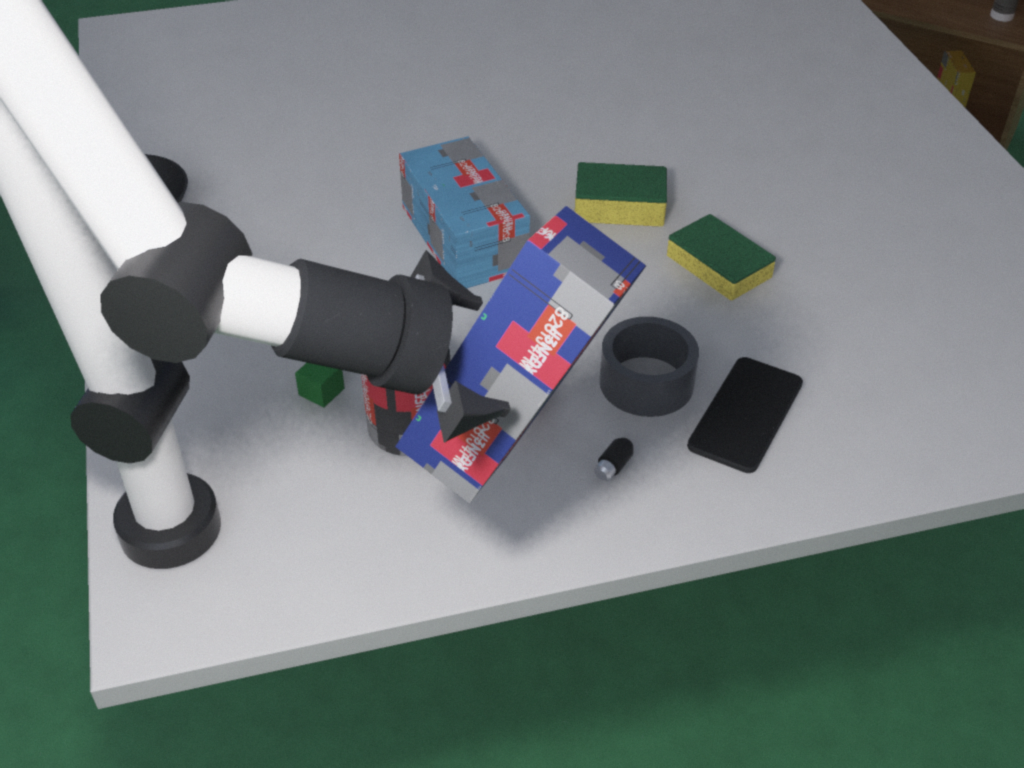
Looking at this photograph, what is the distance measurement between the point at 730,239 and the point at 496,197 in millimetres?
267

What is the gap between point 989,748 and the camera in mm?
1695

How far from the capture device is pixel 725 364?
4.180 feet

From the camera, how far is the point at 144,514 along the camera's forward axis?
105.8 centimetres

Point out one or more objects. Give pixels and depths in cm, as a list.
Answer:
- block [319,383]: 120.4 cm
- phone [745,415]: 121.0 cm

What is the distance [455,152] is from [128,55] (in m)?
0.595

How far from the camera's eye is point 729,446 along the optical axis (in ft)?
3.873

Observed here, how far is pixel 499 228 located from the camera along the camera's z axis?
4.335ft

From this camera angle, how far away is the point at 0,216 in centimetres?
255.3

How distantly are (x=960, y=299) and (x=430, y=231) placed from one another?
23.28 inches

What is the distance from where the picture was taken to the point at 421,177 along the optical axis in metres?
1.376

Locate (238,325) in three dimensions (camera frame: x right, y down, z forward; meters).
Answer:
(-0.171, -0.037, 0.768)

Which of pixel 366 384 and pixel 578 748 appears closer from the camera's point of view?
pixel 366 384

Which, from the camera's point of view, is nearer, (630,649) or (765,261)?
(765,261)

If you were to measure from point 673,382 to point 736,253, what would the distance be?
0.237m

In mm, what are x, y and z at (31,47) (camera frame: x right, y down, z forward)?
(-279, -195, 713)

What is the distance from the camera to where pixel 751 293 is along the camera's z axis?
135.6cm

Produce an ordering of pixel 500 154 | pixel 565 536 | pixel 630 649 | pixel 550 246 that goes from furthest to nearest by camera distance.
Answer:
1. pixel 630 649
2. pixel 500 154
3. pixel 565 536
4. pixel 550 246
